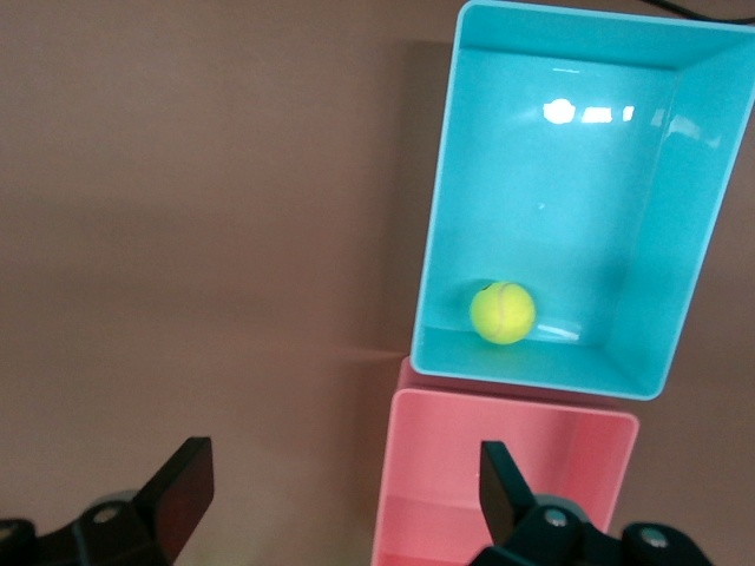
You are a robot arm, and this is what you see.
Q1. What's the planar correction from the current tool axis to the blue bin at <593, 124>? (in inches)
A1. Right 9.1 inches; up 7.4 inches

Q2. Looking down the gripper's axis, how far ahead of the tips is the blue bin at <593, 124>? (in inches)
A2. Approximately 12.6 inches

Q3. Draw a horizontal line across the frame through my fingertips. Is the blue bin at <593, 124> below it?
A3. No

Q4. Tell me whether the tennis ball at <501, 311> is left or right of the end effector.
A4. Right

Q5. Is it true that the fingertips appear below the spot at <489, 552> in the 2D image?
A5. No

